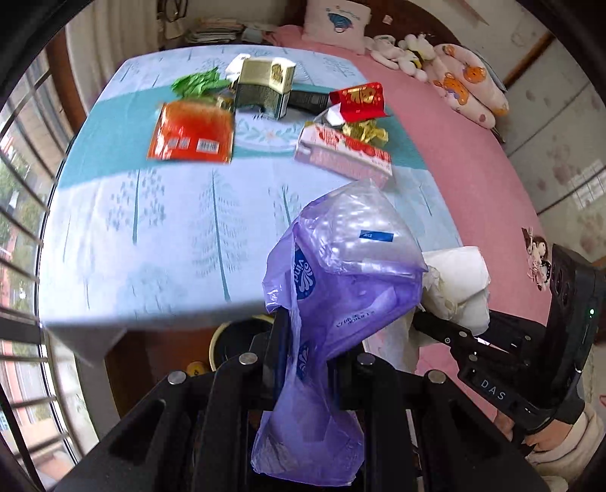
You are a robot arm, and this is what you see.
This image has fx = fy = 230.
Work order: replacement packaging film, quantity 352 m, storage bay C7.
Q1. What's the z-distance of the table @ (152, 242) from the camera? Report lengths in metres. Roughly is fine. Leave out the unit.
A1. 0.22

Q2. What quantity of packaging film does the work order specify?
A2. The work order specifies 352 m of packaging film.

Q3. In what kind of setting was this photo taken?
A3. The photo was taken in a bedroom, beside a window with bars.

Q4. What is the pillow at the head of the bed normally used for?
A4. Resting one's head

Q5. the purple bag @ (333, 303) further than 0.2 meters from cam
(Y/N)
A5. N

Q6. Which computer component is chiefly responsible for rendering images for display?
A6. The graphics processing unit (GPU)

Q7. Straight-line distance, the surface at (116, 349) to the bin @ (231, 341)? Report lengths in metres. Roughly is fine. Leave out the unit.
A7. 0.51

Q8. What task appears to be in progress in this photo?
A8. Clearing rubbish off a table

